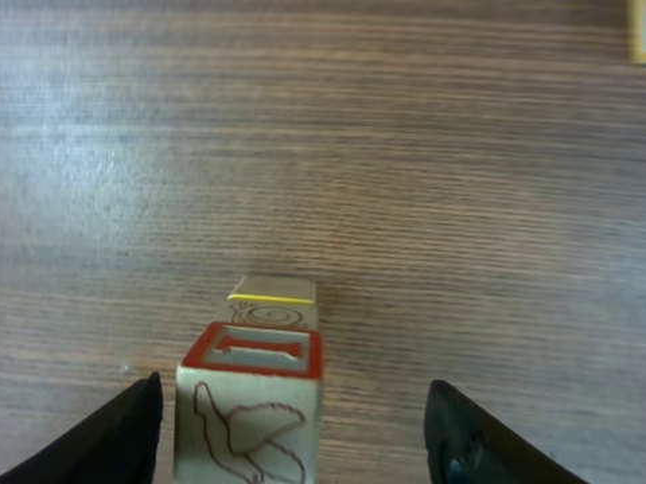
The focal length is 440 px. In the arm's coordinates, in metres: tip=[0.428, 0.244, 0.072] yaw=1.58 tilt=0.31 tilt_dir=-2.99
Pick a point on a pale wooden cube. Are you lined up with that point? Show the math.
Pale wooden cube: pixel (248, 398)
Spot straight below the gripper: (292, 400)
Error right in the image ≈ -0.008 m
Error up in the image ≈ 0.003 m
Image right, in the arm's axes = (cos(yaw), sin(yaw)) = (cos(1.58), sin(1.58)) = (-0.009, 1.000)
Image up, in the arm's axes = (-sin(yaw), cos(yaw)) = (-1.000, -0.009)
Move = error right * image right + error up * image up = -0.008 * (-0.009, 1.000) + 0.003 * (-1.000, -0.009) = (-0.003, -0.008) m
Goal = tip + move = (0.428, 0.244) + (-0.003, -0.008) = (0.425, 0.236) m
Length of the move = sqrt((-0.003)^2 + (-0.008)^2) = 0.009 m
Lined up (within 0.02 m)? 0.009 < 0.02, so yes
